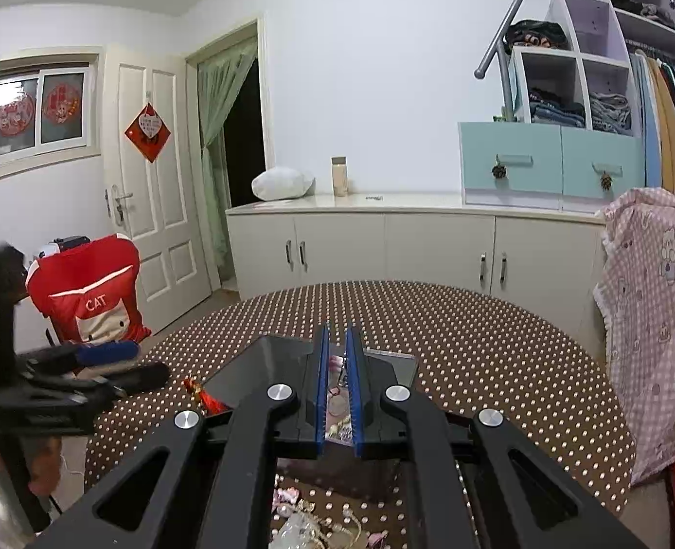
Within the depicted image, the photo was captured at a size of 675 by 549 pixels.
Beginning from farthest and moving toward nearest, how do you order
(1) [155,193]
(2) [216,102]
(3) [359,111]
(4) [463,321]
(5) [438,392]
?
(2) [216,102], (1) [155,193], (3) [359,111], (4) [463,321], (5) [438,392]

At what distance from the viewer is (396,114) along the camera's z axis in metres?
1.27

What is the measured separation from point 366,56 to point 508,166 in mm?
927

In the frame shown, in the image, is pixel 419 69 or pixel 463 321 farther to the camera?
pixel 419 69

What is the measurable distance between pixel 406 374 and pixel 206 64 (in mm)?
2627

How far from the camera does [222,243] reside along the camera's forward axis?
2414mm

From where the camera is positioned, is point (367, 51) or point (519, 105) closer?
point (519, 105)

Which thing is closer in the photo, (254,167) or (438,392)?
(438,392)

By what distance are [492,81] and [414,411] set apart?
1.45m

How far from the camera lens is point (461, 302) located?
42.9 centimetres

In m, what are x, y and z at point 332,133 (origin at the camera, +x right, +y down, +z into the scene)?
(-0.023, -0.735, 1.447)

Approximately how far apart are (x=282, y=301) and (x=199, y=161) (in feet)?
6.94

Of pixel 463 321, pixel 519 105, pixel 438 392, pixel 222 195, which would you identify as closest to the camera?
pixel 438 392

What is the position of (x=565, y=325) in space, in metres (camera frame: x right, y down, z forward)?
(0.790, 0.187, 0.814)

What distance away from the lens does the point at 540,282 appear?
0.82m

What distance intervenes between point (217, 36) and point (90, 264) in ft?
6.06

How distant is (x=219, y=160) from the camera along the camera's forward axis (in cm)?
228.7

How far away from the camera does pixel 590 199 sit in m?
0.73

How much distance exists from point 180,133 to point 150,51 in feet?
2.50

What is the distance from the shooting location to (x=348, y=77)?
1294 millimetres

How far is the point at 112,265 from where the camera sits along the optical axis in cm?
82.7

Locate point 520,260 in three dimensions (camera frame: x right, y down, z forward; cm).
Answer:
(58.5, -4.0, 83.7)

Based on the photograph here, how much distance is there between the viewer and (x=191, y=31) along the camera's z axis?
1.61 meters
